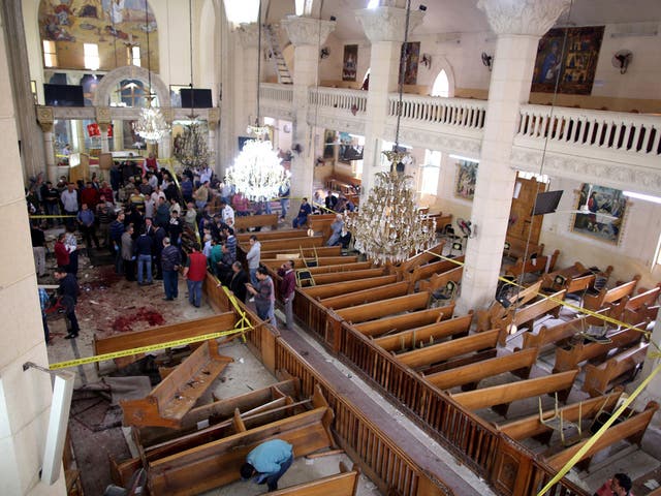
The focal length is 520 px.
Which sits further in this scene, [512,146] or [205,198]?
[205,198]

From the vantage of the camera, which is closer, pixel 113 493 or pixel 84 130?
pixel 113 493

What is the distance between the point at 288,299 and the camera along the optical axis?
33.0 feet

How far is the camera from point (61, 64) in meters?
23.0

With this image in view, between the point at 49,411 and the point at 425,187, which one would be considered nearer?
the point at 49,411

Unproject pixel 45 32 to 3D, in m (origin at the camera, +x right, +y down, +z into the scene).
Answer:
(-12.28, -9.29, 22.30)

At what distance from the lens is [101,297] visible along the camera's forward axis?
10.9 metres

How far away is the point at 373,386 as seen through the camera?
8.55 m

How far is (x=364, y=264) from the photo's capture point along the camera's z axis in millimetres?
12305

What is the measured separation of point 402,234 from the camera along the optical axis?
7070 mm

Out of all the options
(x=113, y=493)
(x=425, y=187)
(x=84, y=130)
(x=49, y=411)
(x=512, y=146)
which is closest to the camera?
(x=49, y=411)

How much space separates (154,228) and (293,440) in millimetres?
7264

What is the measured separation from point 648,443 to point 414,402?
136 inches

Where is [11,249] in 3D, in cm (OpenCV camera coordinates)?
(-211, 1, 342)

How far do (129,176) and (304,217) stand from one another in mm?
7309

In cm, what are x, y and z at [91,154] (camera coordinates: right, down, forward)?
(-1099, -430, 2375)

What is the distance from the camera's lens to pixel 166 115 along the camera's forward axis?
797 inches

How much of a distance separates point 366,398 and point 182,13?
21.6 metres

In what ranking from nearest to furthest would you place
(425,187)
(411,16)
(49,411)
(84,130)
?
(49,411)
(411,16)
(425,187)
(84,130)

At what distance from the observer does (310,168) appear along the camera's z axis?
1769cm

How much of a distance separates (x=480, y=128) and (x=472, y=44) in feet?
23.3

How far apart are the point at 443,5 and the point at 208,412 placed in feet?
45.8

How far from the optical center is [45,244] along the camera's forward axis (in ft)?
45.4
